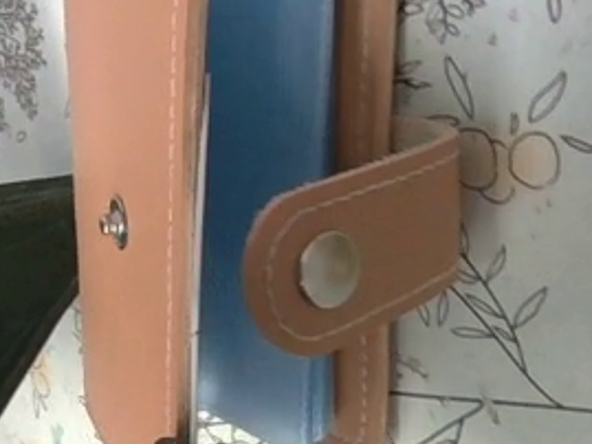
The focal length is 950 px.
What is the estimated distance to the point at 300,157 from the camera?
0.155 metres

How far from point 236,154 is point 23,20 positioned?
10.4cm

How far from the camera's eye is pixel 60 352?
0.855ft

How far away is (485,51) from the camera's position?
0.471 feet

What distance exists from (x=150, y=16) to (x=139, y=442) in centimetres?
7.4

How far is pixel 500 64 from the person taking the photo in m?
0.142

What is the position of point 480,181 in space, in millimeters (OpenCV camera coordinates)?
(27, -6, 148)

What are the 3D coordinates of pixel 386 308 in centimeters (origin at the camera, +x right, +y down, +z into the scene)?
(1.3, 1.3, 14.0)

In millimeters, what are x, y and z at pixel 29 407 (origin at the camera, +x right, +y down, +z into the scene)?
(-83, 57, 285)

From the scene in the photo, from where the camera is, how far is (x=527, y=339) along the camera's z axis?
0.147m

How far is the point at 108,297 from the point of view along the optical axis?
17.0 centimetres

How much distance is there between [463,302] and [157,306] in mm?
49

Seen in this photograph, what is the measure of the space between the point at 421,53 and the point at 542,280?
1.53 inches

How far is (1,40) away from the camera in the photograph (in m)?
0.247

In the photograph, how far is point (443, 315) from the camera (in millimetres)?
158

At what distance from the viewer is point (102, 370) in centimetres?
18.1
